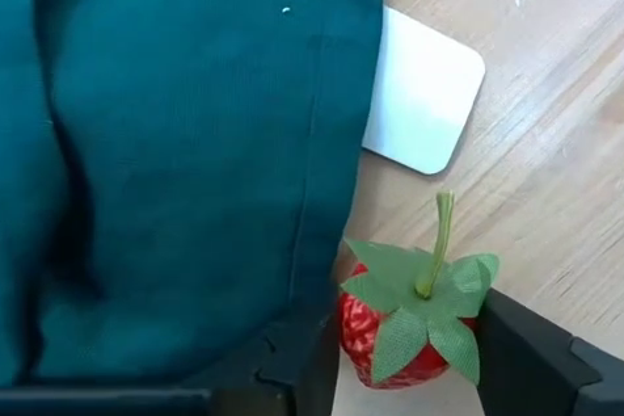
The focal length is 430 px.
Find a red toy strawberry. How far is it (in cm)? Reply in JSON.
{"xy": [413, 297], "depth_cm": 9.6}
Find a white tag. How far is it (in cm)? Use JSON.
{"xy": [430, 68], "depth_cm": 11.5}
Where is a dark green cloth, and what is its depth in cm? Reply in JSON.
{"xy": [146, 225], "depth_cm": 10.3}
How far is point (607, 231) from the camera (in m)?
0.122
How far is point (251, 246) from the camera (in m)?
0.109
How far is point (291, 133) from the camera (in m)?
0.110
